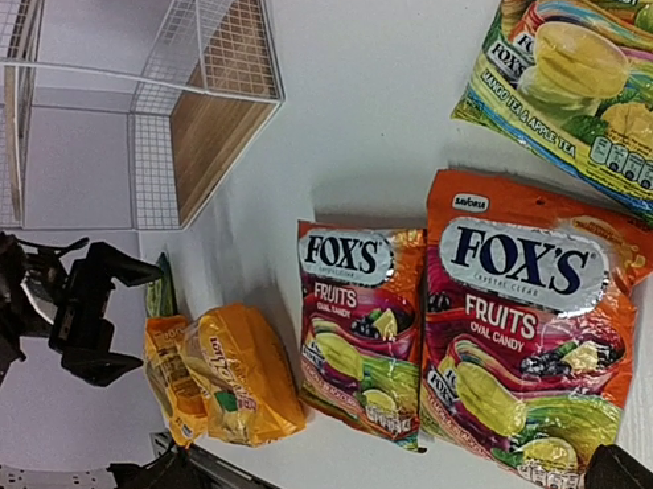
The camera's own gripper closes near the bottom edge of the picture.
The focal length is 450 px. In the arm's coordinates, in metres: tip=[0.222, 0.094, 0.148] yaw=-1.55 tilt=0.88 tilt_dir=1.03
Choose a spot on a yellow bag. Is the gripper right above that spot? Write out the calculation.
Yellow bag: at (233, 352)
Where the gripper would land: (598, 358)
Gap right in the image: about -0.295 m
Gap up in the image: about -0.042 m
Image right, in the arm's axes = (cos(yaw), sin(yaw)) = (cos(-1.55), sin(-1.55)) = (0.021, -1.000)
Image up, in the arm's axes = (-sin(yaw), cos(yaw)) = (1.000, 0.021)
Move = gap right * image right + gap up * image up = -0.295 * (0.021, -1.000) + (-0.042) * (1.000, 0.021) = (-0.048, 0.294) m
Target = tip + move = (0.222, 0.094) + (-0.048, 0.294) = (0.174, 0.388) m
Distance to move = sqrt((-0.048)^2 + 0.294^2) = 0.298 m
Lined up (within 0.02 m)? 0.298 >= 0.02, so no
